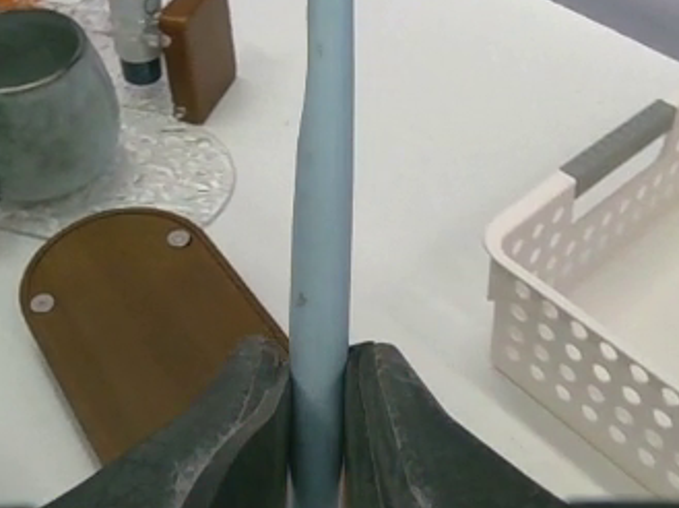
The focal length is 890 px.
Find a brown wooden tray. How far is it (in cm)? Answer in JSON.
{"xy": [141, 308], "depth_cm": 43.4}
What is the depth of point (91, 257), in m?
0.459
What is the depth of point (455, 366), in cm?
43.8
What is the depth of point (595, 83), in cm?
59.4
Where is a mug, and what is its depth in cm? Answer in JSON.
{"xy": [62, 149], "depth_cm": 48.4}
